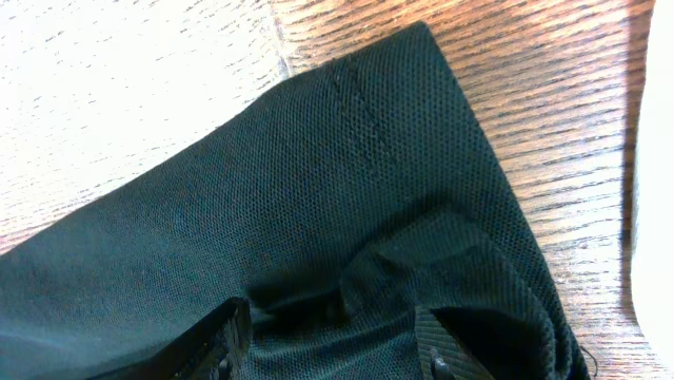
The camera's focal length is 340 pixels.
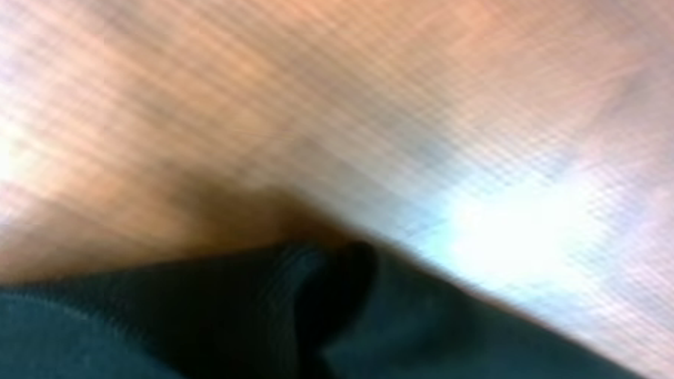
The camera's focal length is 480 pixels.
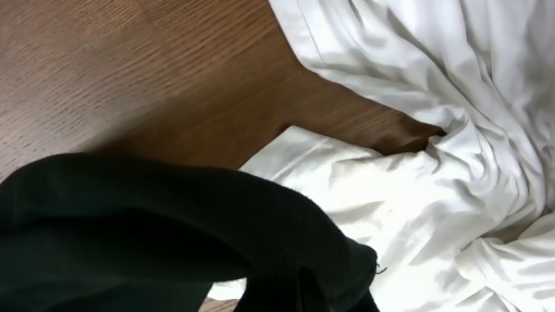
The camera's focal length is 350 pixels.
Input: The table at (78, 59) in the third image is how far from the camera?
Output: 238 mm
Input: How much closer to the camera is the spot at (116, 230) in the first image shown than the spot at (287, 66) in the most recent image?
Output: 110 mm
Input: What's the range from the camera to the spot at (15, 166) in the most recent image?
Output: 259 mm
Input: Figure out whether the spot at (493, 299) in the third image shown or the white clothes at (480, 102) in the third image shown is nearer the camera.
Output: the white clothes at (480, 102) in the third image shown
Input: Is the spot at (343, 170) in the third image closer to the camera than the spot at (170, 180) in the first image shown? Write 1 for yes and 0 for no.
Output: 0
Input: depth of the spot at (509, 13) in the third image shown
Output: 199 mm
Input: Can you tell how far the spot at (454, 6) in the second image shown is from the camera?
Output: 109 mm
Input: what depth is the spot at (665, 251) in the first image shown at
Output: 81 mm
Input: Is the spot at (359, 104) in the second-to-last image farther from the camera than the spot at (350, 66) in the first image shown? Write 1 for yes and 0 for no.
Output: 1
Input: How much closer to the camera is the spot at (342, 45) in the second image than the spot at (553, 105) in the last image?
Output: 111 mm
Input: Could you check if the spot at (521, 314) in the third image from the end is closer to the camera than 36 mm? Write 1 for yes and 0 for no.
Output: 0
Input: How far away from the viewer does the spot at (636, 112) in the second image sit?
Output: 138 mm
